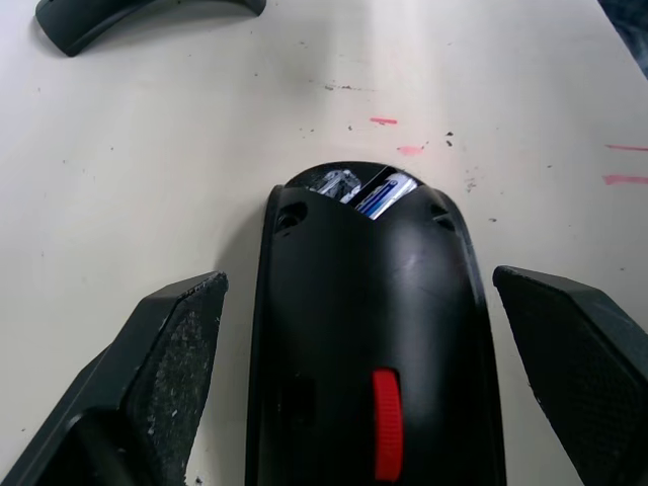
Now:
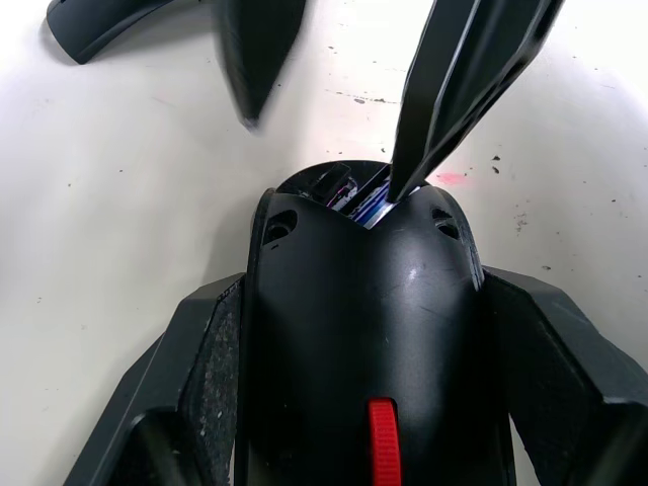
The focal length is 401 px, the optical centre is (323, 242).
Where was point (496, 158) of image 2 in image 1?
[450, 134]
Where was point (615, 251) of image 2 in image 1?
[549, 206]
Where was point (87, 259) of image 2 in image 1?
[88, 223]
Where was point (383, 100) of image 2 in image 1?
[349, 87]
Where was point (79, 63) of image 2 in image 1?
[69, 55]
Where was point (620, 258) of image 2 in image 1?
[553, 212]
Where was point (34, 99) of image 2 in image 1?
[27, 88]
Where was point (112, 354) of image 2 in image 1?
[116, 300]
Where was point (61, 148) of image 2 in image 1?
[56, 130]
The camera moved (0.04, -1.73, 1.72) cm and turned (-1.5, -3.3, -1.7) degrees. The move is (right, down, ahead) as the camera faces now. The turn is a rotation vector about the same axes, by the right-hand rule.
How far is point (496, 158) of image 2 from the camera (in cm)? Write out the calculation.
Match in image 1: (450, 134)
Lens distortion: small
Corrected for the turn = (450, 134) rotated by (1.5, 3.3, 1.7) degrees = (480, 125)
Disparity in y = 125 − 158 = -33 px
Pixels from centre = 125 − 242 = -117 px
Depth = (focal length × move down − pixels from centre × move ahead) ÷ disparity = (401 × (-1.73) − (-117) × 1.72) ÷ (-33) = (-693.73 − (-201.24)) ÷ (-33) = -492.49 ÷ (-33) = 14.9 cm
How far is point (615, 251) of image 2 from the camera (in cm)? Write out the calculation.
Match in image 1: (549, 206)
Lens distortion: small
Corrected for the turn = (549, 206) rotated by (1.5, 3.3, 1.7) degrees = (582, 201)
Disparity in y = 201 − 251 = -50 px
Pixels from centre = 201 − 242 = -41 px
Depth = (focal length × move down − pixels from centre × move ahead) ÷ disparity = (401 × (-1.73) − (-41) × 1.72) ÷ (-50) = (-693.73 − (-70.52)) ÷ (-50) = -623.21 ÷ (-50) = 12.5 cm
